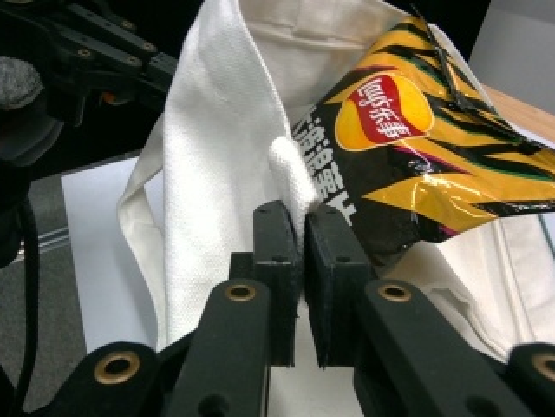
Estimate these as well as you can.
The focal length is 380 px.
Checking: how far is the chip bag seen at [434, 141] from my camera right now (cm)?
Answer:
17.1
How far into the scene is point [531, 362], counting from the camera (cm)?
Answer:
5.4
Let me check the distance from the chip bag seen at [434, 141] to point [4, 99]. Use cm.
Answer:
19.4
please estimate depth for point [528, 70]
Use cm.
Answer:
138.4
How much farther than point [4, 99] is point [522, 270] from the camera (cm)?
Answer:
7.4
